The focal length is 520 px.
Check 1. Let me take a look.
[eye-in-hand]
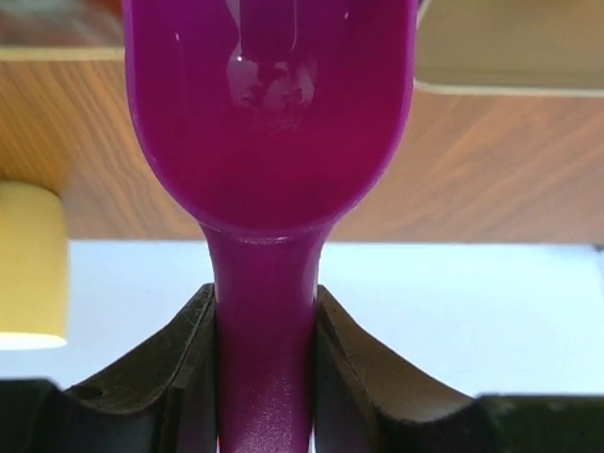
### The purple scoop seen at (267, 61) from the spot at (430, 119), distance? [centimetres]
21.7 cm

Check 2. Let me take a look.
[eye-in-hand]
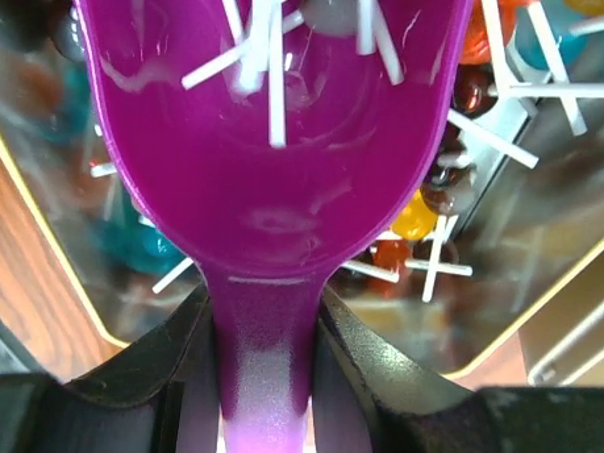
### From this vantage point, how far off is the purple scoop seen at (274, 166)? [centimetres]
9.9 cm

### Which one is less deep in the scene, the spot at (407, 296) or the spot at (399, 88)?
the spot at (399, 88)

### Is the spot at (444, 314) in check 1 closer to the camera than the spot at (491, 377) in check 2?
no

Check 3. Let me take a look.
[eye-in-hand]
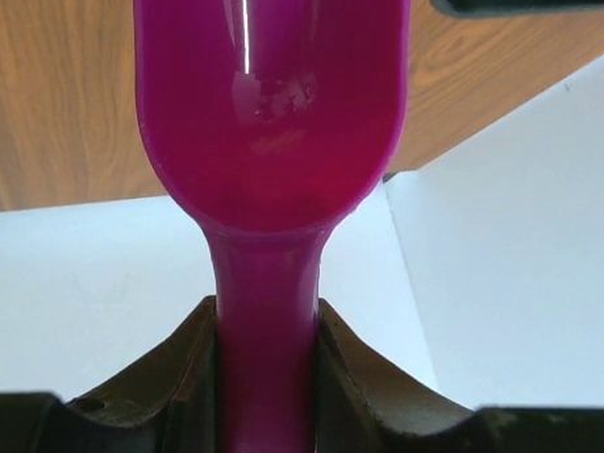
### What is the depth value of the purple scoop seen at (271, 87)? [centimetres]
9.2 cm

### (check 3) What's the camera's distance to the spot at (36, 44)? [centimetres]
23.1 cm

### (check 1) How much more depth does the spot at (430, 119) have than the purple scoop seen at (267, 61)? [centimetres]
20.0 cm

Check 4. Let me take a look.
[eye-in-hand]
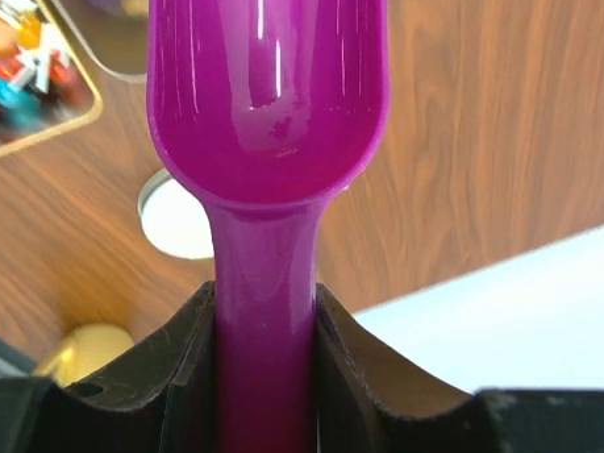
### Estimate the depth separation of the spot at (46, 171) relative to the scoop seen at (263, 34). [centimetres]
20.5 cm

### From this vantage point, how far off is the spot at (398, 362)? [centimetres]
8.7 cm

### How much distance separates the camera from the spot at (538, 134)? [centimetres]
40.3 cm

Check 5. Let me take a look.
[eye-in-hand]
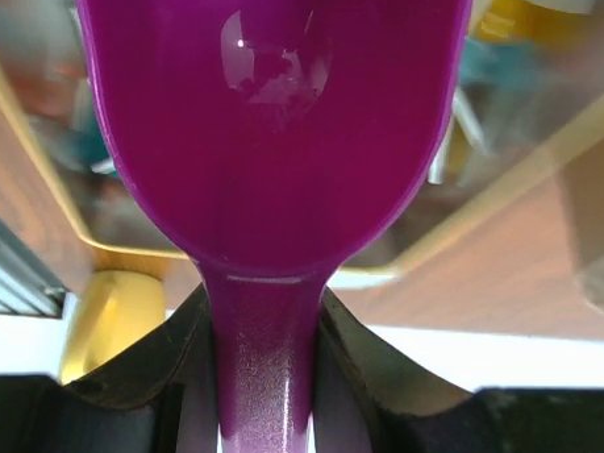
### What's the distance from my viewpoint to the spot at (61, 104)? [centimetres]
18.5 cm

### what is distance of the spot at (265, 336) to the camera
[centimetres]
10.2 cm

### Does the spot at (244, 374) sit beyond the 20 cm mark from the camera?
no

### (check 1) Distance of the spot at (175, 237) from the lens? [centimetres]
47.7 cm

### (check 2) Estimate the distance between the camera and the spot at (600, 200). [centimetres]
11.8 cm

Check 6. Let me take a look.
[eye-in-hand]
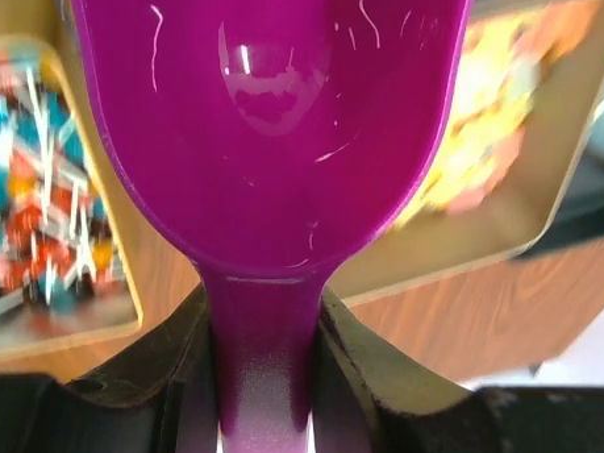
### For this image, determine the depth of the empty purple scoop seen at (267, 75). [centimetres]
8.8 cm

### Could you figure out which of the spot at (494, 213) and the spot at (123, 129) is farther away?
the spot at (494, 213)

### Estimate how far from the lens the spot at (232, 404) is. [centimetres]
11.1 cm

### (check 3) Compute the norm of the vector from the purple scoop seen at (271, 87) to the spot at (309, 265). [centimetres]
3.4 cm

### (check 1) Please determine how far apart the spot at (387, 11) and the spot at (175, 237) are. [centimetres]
41.1 cm

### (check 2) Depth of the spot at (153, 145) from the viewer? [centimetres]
9.0 cm

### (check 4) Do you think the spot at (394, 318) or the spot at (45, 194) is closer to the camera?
the spot at (45, 194)

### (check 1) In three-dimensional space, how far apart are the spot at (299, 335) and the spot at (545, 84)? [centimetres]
11.1 cm

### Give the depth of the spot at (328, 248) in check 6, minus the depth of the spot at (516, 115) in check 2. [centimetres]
-4.8 cm

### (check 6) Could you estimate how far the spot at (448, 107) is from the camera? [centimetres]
8.3 cm

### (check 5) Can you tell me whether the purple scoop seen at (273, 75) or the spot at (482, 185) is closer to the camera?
the purple scoop seen at (273, 75)

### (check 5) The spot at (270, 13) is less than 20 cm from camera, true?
yes

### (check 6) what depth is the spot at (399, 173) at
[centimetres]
8.8 cm

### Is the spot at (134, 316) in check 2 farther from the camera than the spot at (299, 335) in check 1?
yes

